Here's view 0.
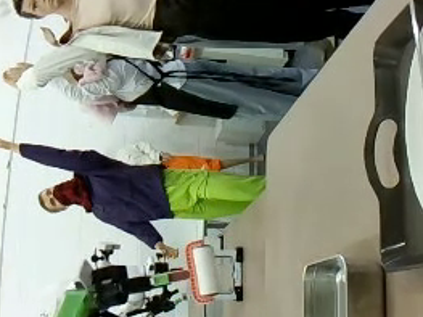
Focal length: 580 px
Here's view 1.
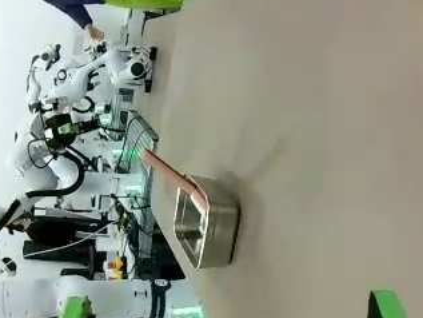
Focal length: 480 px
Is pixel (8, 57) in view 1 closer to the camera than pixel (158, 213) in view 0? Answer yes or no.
No
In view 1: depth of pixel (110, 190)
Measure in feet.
7.8
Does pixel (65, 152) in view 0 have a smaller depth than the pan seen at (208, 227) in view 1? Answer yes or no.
No
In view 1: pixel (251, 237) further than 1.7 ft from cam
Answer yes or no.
Yes
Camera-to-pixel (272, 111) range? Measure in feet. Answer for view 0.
10.9
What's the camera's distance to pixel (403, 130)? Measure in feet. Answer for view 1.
1.3
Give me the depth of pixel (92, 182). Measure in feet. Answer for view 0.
11.5
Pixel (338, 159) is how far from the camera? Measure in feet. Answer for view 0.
2.9
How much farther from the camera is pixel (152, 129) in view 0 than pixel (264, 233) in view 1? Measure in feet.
17.2
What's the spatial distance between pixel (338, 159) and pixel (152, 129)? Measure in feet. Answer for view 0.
16.7
